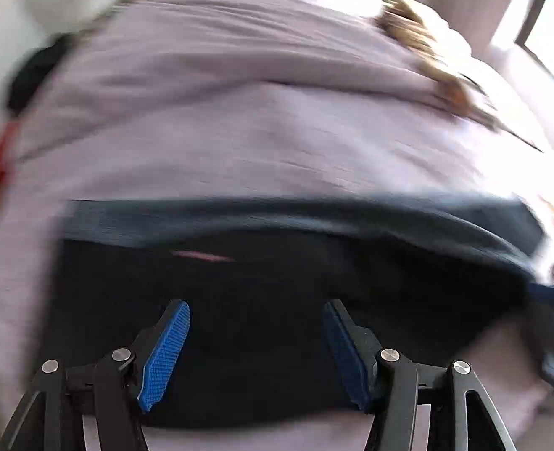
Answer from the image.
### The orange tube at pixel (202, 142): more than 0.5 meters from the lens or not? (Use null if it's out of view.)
null

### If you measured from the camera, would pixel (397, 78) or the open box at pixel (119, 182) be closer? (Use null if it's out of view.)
null

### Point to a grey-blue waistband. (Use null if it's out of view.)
(295, 213)

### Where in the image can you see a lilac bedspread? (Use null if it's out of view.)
(253, 125)

